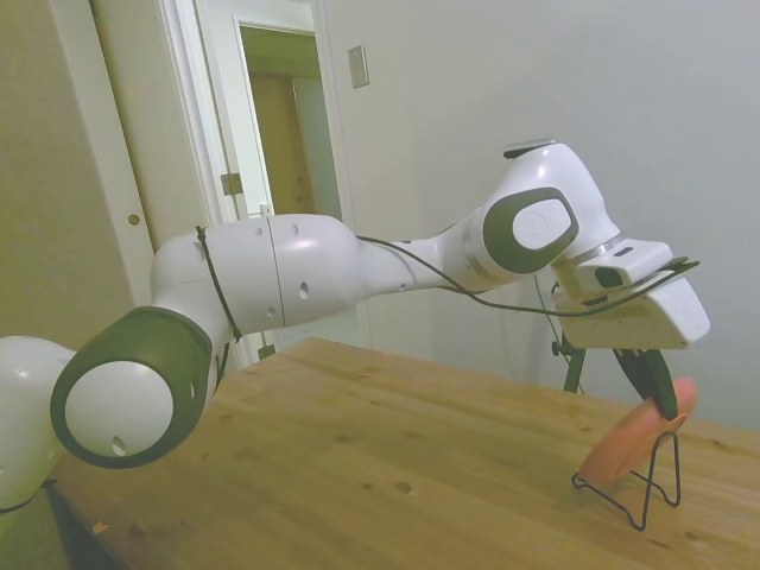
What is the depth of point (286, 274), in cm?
40.8
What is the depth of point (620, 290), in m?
0.49
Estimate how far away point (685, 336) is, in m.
0.45
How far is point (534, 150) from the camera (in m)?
0.52
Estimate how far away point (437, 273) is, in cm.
58.5
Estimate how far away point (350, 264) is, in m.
0.44
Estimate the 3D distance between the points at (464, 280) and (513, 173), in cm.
13.6
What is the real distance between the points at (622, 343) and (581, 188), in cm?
18.6
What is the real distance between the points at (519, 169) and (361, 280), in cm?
22.4
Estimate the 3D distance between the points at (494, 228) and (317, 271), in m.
0.19
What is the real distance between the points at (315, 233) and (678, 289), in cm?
35.9
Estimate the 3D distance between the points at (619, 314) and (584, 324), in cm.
6.7
